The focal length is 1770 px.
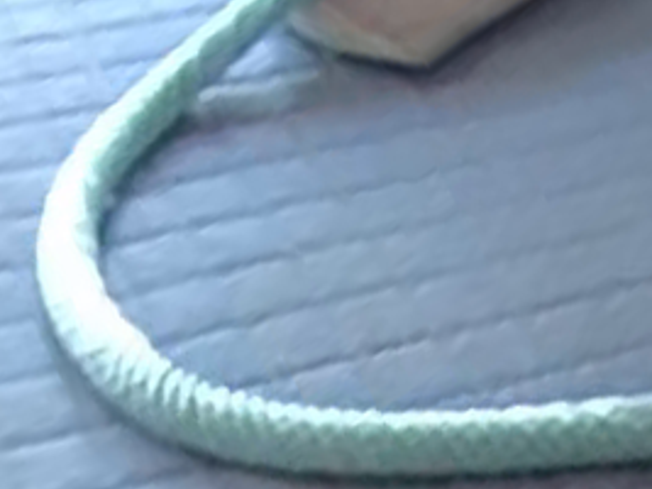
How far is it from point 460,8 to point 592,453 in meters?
0.410

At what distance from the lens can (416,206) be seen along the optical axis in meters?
1.047

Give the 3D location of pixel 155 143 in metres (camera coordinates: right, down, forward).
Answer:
(-0.103, -0.062, 1.086)

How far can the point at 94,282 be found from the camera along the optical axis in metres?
0.991

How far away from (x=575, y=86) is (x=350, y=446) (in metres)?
0.365

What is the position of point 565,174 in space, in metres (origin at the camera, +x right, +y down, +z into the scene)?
(0.144, -0.042, 1.064)

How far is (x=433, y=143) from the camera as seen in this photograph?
108.7 cm

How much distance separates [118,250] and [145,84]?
0.144 m

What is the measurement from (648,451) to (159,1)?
48.8cm

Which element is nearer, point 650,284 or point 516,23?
point 650,284

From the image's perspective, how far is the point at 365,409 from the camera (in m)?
0.907

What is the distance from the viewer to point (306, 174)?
1068 mm

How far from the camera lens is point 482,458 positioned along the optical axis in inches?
34.36

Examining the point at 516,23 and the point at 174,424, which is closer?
the point at 174,424

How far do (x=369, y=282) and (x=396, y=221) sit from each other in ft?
0.192

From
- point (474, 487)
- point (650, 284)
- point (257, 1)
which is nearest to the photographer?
point (474, 487)

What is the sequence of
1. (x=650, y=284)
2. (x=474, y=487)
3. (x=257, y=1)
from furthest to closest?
(x=257, y=1) > (x=650, y=284) > (x=474, y=487)

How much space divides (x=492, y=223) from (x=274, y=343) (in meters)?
0.156

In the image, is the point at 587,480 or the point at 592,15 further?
the point at 592,15

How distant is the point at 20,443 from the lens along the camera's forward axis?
91.4 centimetres

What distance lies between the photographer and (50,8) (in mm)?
1156

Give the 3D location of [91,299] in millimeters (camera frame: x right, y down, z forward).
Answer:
(-125, 29, 970)

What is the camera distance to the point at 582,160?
1.076m
